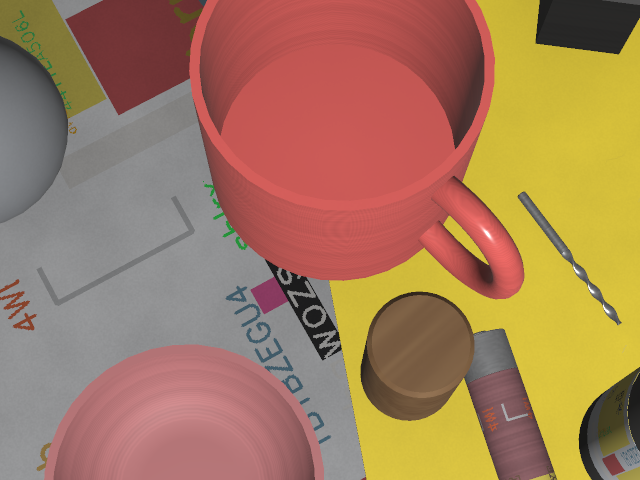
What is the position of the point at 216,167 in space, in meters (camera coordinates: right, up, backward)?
(-0.032, 0.023, -0.415)

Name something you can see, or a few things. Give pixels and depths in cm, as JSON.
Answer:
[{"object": "mug", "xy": [351, 133], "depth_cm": 47.9}, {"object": "cylinder", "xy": [416, 355], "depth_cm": 40.5}]

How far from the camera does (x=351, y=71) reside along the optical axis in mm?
485

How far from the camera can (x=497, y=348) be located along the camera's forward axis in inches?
17.53

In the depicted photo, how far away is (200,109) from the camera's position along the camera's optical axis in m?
0.392

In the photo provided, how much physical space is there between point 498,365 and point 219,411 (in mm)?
95

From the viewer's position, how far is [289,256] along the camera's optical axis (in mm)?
448

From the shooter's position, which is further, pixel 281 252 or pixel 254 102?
pixel 254 102

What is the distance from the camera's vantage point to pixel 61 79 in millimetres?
490

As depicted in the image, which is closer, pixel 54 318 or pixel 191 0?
pixel 54 318

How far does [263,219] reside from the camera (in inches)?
16.49

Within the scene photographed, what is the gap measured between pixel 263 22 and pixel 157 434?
5.66 inches

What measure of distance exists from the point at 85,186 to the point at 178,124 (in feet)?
0.133

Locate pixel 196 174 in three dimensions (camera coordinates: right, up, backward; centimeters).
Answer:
(-4.5, 2.4, -48.1)

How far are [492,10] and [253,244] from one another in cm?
12.8

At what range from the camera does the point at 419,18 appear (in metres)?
0.443

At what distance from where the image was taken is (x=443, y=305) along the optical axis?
40.9cm
